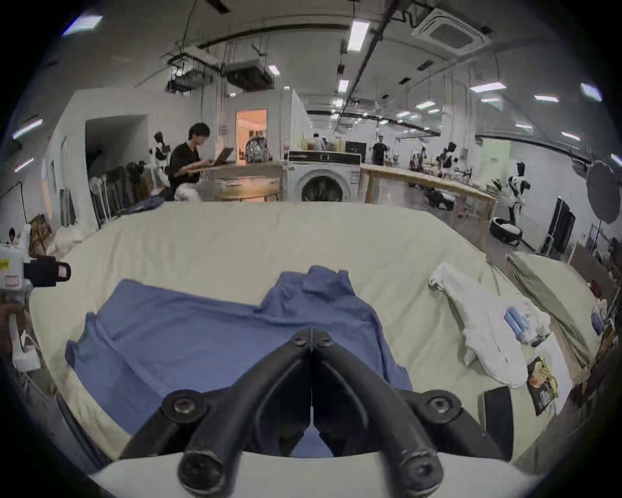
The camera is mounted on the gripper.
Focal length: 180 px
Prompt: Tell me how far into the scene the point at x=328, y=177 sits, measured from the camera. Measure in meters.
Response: Roughly 1.432 meters

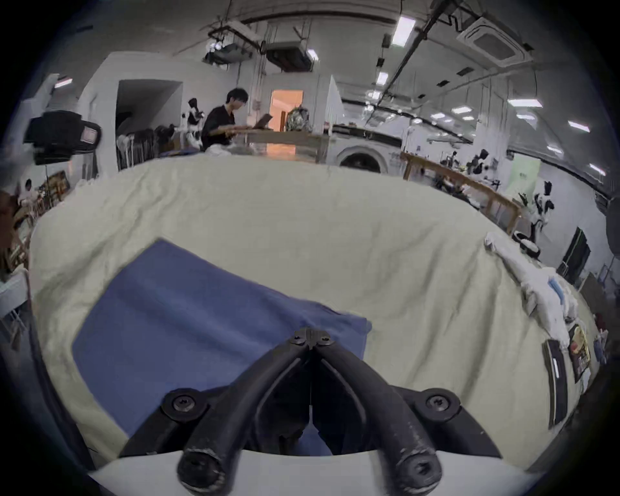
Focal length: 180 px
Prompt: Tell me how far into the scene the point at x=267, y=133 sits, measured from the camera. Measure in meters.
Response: Roughly 1.460 meters

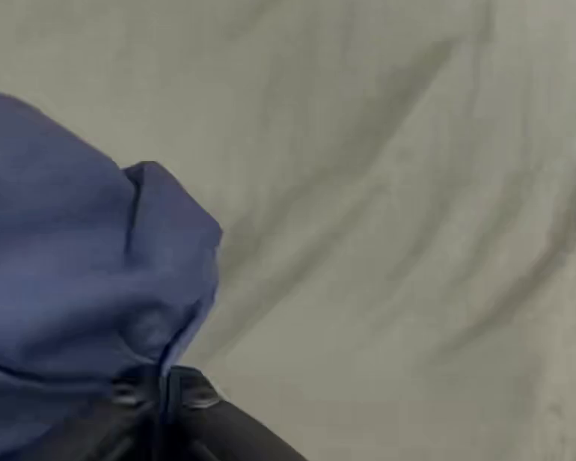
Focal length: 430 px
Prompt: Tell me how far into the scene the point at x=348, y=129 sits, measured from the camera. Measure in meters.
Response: Roughly 0.167 meters

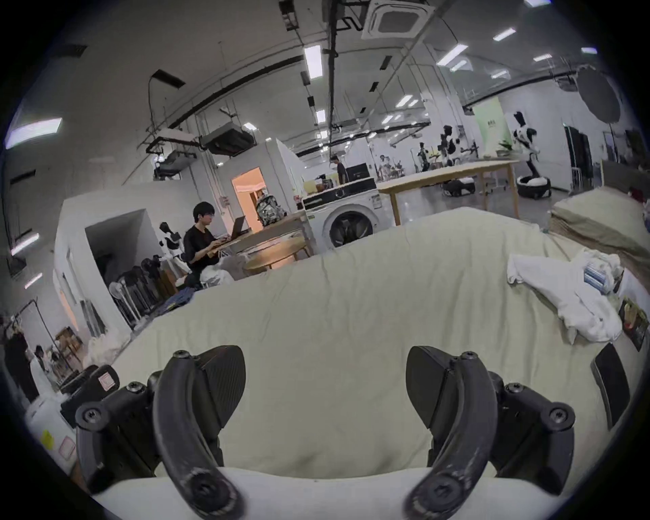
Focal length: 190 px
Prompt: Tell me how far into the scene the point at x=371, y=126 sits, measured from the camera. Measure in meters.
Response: Roughly 7.029 meters

